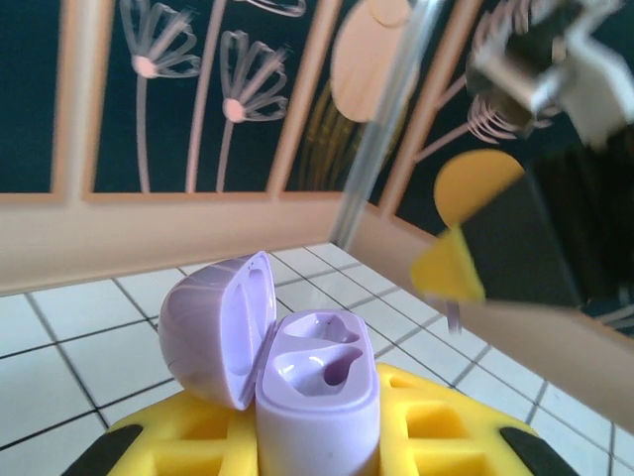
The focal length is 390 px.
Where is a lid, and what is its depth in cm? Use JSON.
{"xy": [216, 321], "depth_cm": 6.1}
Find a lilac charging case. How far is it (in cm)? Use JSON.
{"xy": [307, 367], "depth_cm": 7.1}
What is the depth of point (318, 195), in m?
0.854
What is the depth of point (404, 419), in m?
0.065
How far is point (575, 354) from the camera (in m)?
0.683
